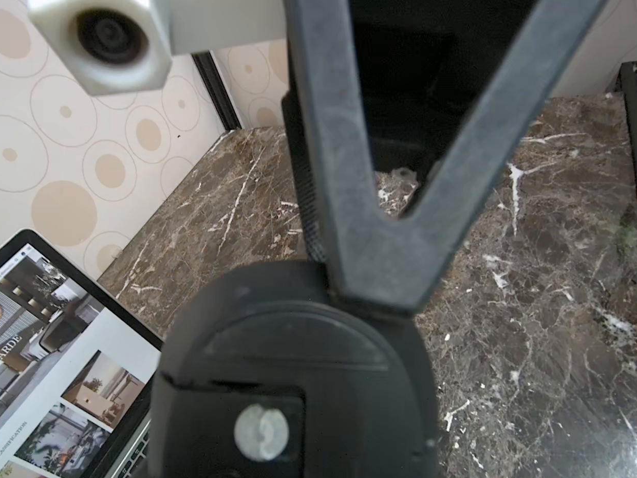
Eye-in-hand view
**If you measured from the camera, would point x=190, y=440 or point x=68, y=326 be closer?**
point x=190, y=440

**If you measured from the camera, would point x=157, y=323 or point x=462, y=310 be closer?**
point x=462, y=310

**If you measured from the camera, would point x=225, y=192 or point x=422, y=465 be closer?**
point x=422, y=465

